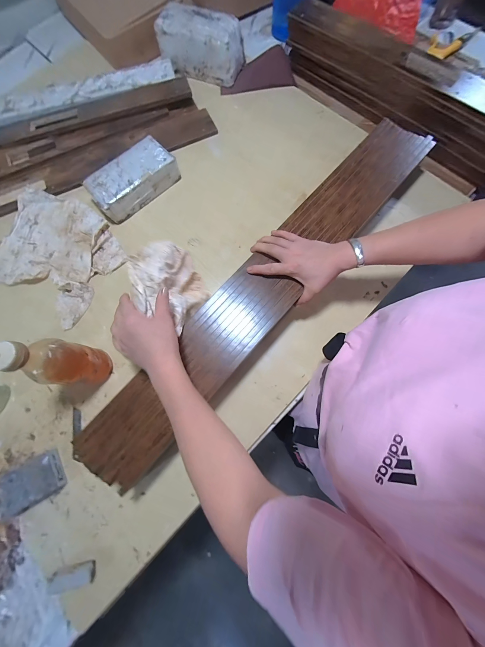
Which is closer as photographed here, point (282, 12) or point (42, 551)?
point (42, 551)

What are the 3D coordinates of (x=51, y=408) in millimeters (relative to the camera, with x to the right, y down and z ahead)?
(-393, 174, 487)

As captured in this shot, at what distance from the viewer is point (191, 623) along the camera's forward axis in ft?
3.820

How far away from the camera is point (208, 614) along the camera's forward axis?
1201mm

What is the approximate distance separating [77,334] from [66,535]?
372 millimetres

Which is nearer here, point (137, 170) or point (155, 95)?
point (137, 170)

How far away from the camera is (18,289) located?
0.551 meters

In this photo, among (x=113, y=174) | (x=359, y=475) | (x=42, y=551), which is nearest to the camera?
(x=359, y=475)

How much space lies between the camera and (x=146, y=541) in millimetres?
437

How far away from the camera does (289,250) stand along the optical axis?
0.430 meters

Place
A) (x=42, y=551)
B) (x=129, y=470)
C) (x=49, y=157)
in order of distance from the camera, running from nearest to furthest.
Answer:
1. (x=129, y=470)
2. (x=42, y=551)
3. (x=49, y=157)

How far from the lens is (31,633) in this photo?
41.6 centimetres

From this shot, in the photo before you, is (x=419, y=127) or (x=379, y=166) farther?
(x=419, y=127)

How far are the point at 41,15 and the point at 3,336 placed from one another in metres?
1.042

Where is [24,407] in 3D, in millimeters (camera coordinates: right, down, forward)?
(-449, 170, 485)

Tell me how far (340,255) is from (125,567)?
2.131 ft

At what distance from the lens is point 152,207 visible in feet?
1.911

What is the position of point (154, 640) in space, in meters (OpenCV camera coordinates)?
(-0.407, 1.447, 1.126)

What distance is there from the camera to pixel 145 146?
54.7 cm

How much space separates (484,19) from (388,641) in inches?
88.42

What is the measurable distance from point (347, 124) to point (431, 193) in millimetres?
287

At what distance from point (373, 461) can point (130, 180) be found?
0.659 m

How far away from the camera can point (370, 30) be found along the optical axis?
1.753 ft
